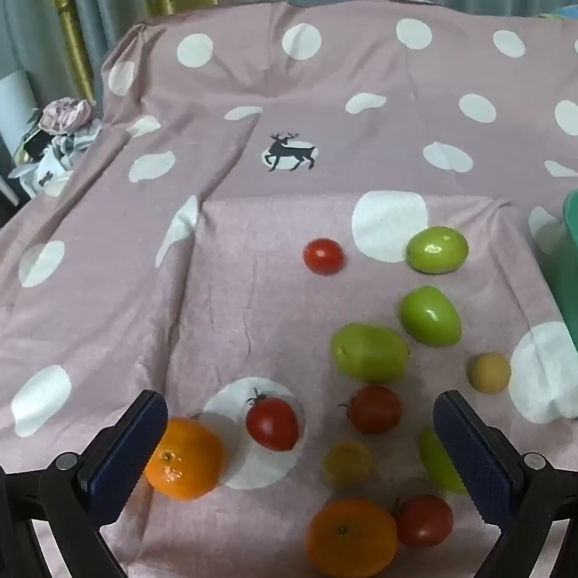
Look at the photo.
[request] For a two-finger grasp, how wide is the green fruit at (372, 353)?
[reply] The green fruit at (372, 353) measures 4.5 centimeters across.
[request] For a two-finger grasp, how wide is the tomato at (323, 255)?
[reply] The tomato at (323, 255) measures 3.0 centimeters across.
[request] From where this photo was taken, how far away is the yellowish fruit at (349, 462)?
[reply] Looking through the camera, the yellowish fruit at (349, 462) is about 14.8 centimeters away.
